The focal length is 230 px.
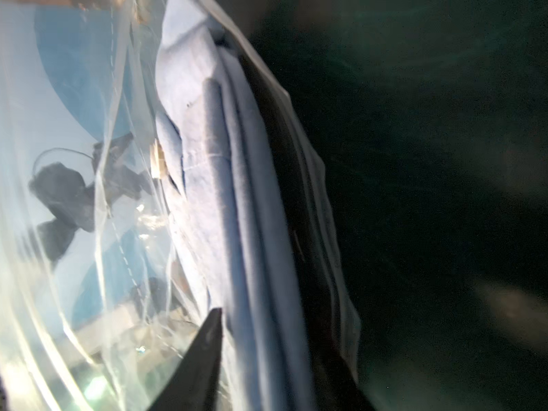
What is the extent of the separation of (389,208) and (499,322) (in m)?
0.038

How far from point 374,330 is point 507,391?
3.9 cm

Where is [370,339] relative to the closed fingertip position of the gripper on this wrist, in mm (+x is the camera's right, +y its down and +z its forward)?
(50, 8, 12)

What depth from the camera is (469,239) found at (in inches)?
2.68

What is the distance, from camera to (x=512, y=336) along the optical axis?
68 mm

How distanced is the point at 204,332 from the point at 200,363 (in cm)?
1.2

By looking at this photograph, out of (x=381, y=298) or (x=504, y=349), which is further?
(x=381, y=298)

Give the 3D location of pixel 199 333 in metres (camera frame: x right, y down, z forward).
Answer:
(-0.027, 0.042, 0.081)

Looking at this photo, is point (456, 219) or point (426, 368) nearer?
point (456, 219)

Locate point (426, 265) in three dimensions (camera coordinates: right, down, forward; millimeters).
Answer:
(48, 18, 79)

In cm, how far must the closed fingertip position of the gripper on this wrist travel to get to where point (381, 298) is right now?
5.2

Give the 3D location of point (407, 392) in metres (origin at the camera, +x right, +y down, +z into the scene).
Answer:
(0.053, 0.070, 0.101)

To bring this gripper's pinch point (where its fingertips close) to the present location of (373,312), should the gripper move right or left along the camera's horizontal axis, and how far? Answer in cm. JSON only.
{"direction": "right", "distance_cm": 4.9}

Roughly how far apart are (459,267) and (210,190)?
80 mm

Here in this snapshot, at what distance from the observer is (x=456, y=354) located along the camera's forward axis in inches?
3.16

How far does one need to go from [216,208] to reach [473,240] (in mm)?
75

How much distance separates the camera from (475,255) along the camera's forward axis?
68mm

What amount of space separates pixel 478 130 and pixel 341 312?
0.257ft

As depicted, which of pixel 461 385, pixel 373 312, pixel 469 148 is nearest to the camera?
pixel 469 148

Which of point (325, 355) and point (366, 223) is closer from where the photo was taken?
point (325, 355)

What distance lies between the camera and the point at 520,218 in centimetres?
5.9

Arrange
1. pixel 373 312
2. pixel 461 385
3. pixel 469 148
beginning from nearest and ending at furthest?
pixel 469 148
pixel 461 385
pixel 373 312

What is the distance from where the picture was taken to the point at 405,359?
96 mm

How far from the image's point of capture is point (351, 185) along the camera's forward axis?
0.092m

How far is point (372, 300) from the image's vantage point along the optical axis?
0.331 ft

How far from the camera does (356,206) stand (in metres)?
0.093

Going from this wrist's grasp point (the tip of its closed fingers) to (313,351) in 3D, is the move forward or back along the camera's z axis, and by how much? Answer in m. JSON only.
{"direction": "back", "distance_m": 0.025}
